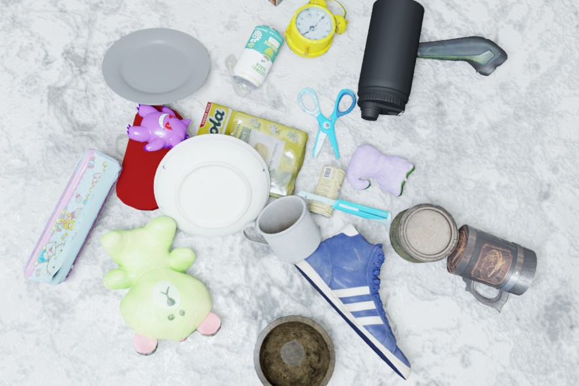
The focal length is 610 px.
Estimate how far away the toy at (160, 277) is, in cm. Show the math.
Opposite edges: (134, 228), (177, 341)
Physical size across the line of sight ≈ 18.6 cm
Size in the image = sqrt((177 - 134)^2 + (341 - 228)^2) = 121 px
Distance = focal length * physical size / size in the image = 610 * 18.6 / 121 = 93.8 cm
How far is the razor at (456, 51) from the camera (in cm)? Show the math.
Opposite edges: (421, 42), (501, 64)
Physical size across the line of sight ≈ 14.0 cm
Size in the image = sqrt((501 - 421)^2 + (64 - 42)^2) = 83 px
Distance = focal length * physical size / size in the image = 610 * 14.0 / 83 = 102.9 cm
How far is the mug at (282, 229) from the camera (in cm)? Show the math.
Opposite edges: (263, 208), (314, 252)
Physical size across the line of sight ≈ 10.4 cm
Size in the image = sqrt((314 - 263)^2 + (252 - 208)^2) = 67 px
Distance = focal length * physical size / size in the image = 610 * 10.4 / 67 = 94.7 cm
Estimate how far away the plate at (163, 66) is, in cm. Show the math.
Opposite edges: (102, 66), (210, 66)
Physical size across the line of sight ≈ 18.1 cm
Size in the image = 210 - 102 = 108 px
Distance = focal length * physical size / size in the image = 610 * 18.1 / 108 = 102.2 cm
